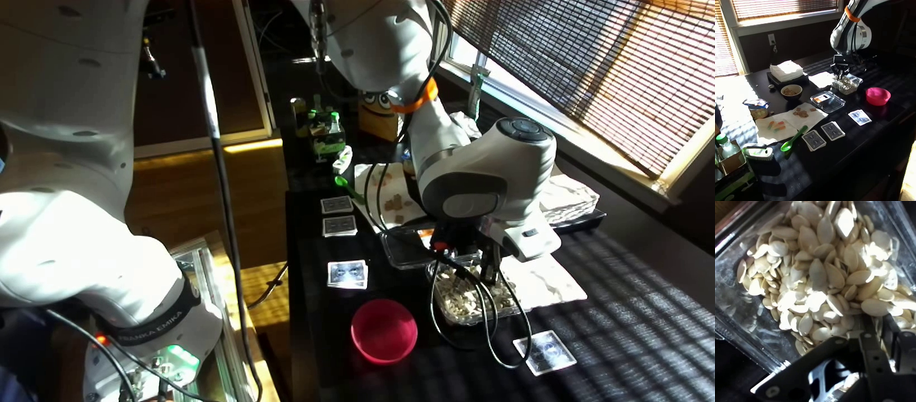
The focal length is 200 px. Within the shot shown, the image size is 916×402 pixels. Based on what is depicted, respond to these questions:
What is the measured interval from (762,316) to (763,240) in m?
0.06

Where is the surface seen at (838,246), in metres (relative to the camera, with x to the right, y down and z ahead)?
(0.016, -0.039, 0.147)

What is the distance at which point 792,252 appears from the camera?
15.3cm

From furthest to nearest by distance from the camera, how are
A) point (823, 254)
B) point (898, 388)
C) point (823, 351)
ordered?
1. point (823, 254)
2. point (823, 351)
3. point (898, 388)

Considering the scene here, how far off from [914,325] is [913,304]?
0.02m

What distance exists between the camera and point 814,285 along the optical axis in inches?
5.96

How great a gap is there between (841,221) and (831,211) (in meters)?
0.01

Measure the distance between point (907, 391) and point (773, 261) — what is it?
0.12m

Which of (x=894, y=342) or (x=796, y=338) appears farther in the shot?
(x=796, y=338)

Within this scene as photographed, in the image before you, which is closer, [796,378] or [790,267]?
[796,378]

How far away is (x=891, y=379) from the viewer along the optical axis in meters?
0.08

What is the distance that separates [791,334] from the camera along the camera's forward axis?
0.19m

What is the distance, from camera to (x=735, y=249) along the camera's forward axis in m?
0.16

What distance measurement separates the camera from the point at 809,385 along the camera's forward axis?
90 millimetres

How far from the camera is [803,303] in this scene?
16.6 centimetres

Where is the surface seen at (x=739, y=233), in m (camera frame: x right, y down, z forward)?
(-0.056, -0.051, 0.160)

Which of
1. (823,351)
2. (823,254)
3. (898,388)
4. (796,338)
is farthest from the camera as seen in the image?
(796,338)

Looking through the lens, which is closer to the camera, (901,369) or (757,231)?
(901,369)

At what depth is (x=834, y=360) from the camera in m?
0.11

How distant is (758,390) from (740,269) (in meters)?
0.11

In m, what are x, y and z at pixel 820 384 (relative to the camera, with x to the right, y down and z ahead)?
(0.002, 0.041, 0.101)

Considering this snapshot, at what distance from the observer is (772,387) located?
0.09 m

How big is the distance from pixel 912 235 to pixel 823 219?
0.07 meters
